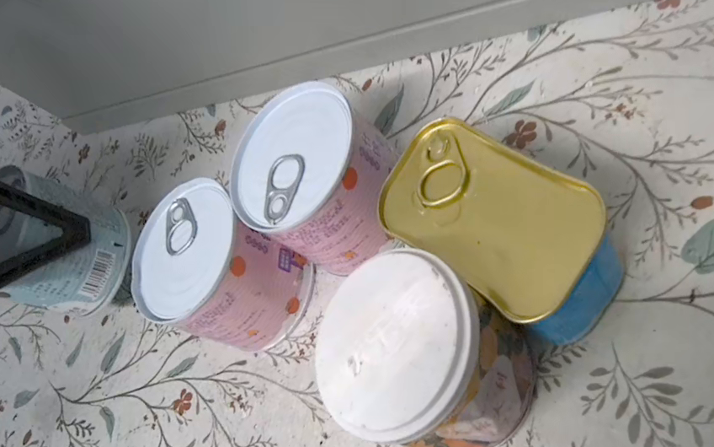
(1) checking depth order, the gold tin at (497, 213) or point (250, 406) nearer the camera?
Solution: gold tin at (497, 213)
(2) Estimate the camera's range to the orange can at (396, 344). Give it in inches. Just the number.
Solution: 7.6
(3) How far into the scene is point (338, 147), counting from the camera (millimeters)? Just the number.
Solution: 271
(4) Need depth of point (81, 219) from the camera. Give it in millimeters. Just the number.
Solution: 374
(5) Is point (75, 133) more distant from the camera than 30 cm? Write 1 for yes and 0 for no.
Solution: 1
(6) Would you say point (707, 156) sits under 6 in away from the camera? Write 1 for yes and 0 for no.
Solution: 0
